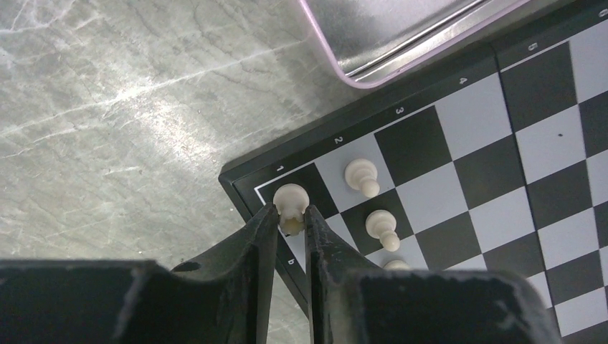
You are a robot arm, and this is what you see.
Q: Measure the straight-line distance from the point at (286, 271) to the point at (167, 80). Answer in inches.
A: Roughly 4.7 in
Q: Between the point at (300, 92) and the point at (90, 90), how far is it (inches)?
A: Roughly 4.0 in
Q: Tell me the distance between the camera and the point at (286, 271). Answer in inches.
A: Roughly 6.9 in
